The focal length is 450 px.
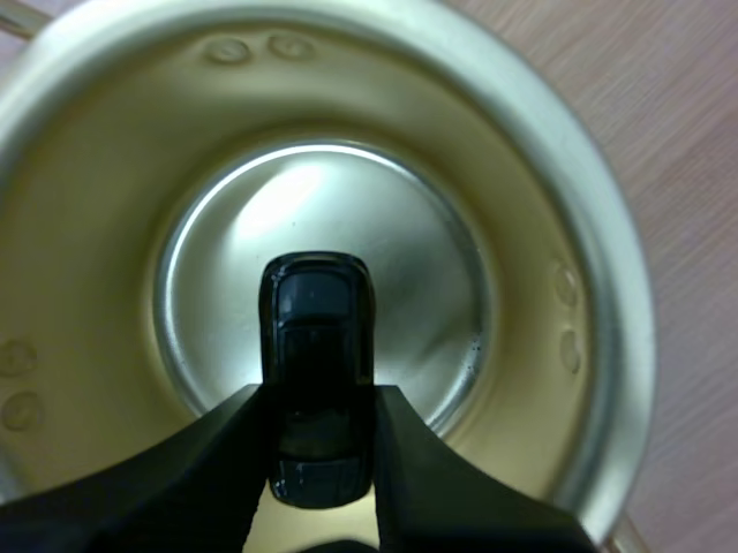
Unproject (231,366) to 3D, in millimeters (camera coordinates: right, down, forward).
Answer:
(-54, 33, 170)

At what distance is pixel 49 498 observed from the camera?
6.2 cm

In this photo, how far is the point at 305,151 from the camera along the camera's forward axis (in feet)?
0.513

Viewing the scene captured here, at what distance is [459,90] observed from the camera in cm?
8.4

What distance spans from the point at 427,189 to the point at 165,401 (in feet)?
0.404

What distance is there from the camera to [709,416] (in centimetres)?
15.2

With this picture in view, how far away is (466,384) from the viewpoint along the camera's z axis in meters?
0.160

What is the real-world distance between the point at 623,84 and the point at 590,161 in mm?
88

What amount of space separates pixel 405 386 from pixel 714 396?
0.105 metres

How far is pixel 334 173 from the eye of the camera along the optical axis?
15.7 cm

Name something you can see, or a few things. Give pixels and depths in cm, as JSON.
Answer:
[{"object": "small glossy black toy car", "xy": [318, 347], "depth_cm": 10.5}]

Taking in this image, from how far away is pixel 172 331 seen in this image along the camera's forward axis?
0.171 m

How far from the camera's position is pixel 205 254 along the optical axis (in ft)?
0.544

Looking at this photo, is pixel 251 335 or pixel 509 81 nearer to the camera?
pixel 509 81

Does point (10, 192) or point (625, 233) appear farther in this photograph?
point (10, 192)

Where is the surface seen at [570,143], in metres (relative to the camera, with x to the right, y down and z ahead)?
(0.035, -0.024, 0.079)

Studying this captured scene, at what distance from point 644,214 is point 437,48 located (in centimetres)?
10.5

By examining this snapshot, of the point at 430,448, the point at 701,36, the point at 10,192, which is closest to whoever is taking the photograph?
the point at 430,448
